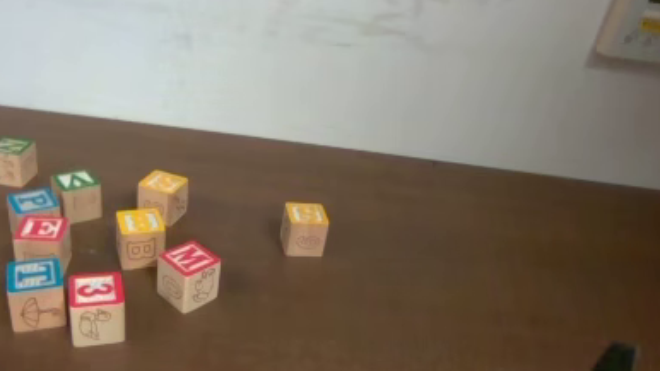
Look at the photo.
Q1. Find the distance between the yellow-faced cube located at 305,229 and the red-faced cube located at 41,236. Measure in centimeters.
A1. 18.7 centimeters

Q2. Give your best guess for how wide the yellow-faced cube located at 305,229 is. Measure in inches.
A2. 1.4 inches

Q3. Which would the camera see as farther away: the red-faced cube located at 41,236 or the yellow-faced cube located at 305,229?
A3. the yellow-faced cube

